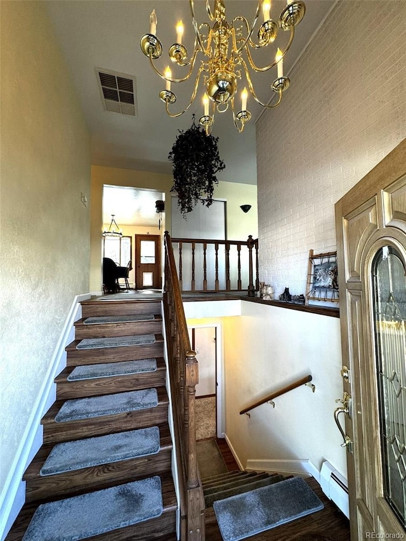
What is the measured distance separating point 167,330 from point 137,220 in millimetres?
6677

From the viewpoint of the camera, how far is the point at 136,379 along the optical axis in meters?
2.16

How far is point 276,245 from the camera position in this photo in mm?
3020

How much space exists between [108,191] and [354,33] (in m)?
5.09

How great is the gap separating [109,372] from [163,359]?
0.53 meters

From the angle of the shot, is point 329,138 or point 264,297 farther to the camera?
point 264,297

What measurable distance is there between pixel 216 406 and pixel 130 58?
6165 mm

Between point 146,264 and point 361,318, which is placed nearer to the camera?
point 361,318

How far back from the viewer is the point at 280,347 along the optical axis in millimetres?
2533

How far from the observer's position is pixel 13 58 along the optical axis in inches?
56.4

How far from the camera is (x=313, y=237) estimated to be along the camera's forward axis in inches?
92.4

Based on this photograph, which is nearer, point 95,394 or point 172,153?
point 95,394

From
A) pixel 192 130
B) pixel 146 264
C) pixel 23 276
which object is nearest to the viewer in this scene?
pixel 23 276

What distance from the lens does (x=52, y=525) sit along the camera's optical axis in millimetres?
1319

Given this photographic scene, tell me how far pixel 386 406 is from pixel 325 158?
80.4 inches

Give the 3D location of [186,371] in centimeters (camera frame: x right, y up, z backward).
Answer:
(-9, -53, -121)

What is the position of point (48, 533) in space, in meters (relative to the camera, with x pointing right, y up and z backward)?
(-0.85, -1.46, -1.27)

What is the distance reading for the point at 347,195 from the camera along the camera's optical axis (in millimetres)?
1250

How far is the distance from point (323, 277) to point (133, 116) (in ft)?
11.3

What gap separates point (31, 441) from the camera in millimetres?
1596

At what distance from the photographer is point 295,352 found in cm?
225

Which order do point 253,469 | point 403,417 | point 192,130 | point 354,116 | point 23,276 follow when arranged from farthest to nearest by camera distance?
point 253,469 → point 192,130 → point 354,116 → point 23,276 → point 403,417

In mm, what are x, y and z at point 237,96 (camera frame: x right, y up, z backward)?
(459, 2317, -3055)
